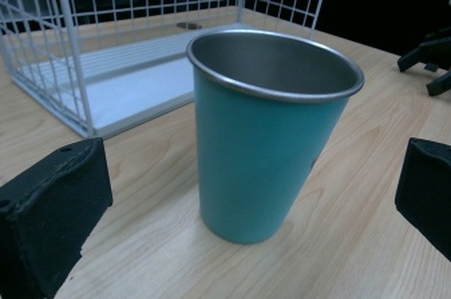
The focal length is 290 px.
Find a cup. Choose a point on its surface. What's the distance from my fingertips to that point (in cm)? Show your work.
Where the fingertips would meet: pixel (258, 160), depth ≈ 11.2 cm
Cup: pixel (271, 143), depth ≈ 13.2 cm
Forward = object depth - fingertip depth = 13.2 - 11.2 = 2.0 cm
Right of the fingertips ≈ 0.7 cm
Down from the fingertips ≈ -0.7 cm
Total distance = √(forward² + right² + down²) = √(2.0² + 0.7² + (-0.7)²) = 2.2 cm
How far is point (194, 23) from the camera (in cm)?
57.6
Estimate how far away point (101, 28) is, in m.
0.481
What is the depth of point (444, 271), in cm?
19.0
